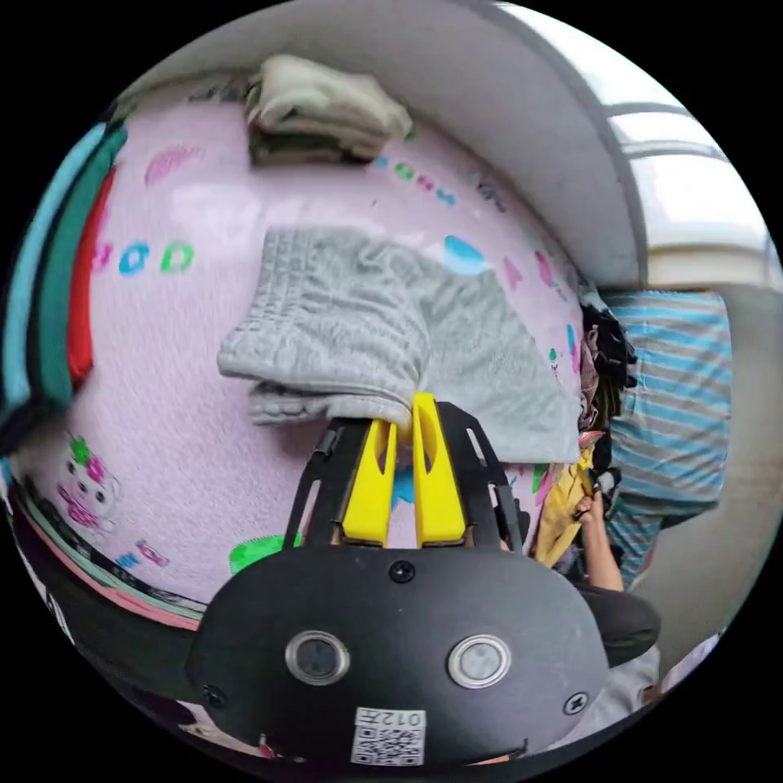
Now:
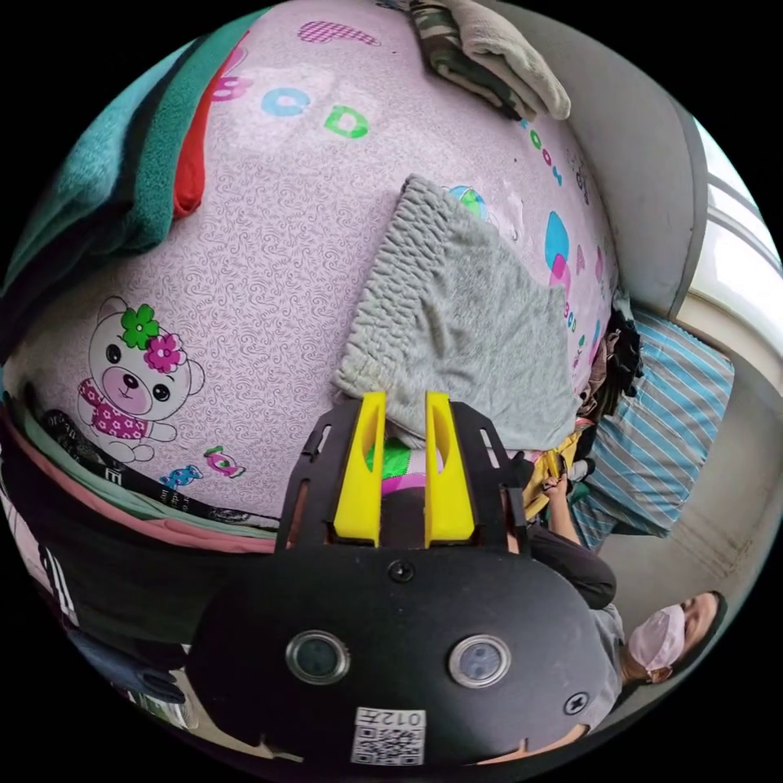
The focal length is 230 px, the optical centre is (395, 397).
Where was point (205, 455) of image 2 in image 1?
[137, 545]
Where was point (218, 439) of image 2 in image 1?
[142, 534]
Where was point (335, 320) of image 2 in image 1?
[194, 435]
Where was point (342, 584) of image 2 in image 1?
on the gripper
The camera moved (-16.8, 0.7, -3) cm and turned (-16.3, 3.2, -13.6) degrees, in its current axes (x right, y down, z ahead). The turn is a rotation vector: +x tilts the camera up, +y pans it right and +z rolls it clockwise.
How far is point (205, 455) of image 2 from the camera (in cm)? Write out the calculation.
Same point in image 1: (137, 545)
Lens distortion: too large to triangulate
Depth by eye ~ 17.3 cm
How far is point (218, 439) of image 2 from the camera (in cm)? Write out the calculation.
Same point in image 1: (142, 534)
Lens distortion: too large to triangulate
Depth by eye ~ 17.7 cm
